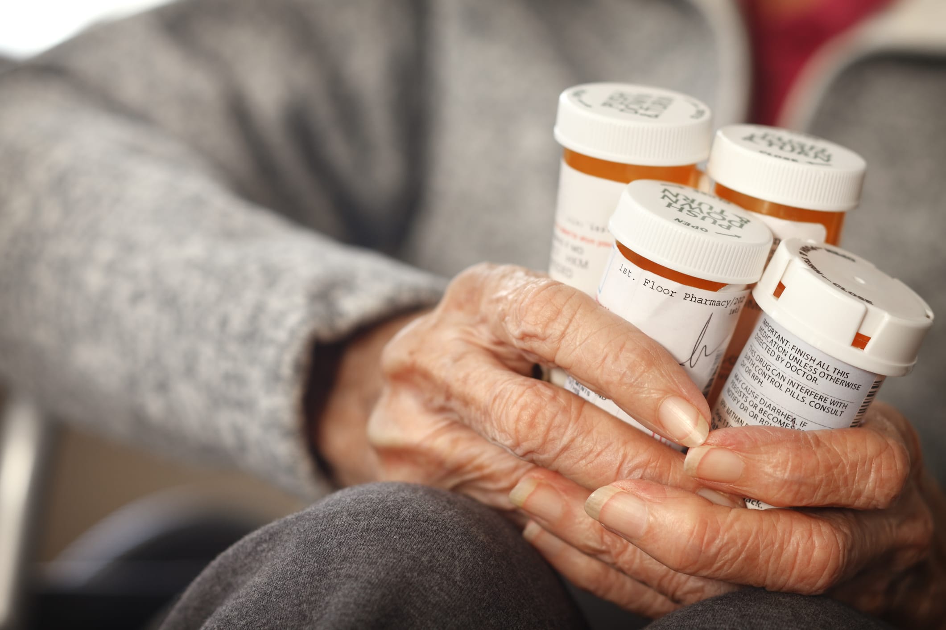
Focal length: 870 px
How far away does the prescription pill bottle @ [611, 162] sit from the point where this was shot?
[1] 0.381 metres
[2] 0.700 metres
[3] 0.208 metres
[4] 0.113 metres
Answer: [3]
the depth at the white prescription label @ [668, 324]?
[1] 0.092 metres
[2] 0.192 metres
[3] 0.044 metres
Answer: [2]
How long is it, the white child-resistant cap @ [845, 306]?
[1] 0.035 metres
[2] 0.017 metres
Answer: [1]
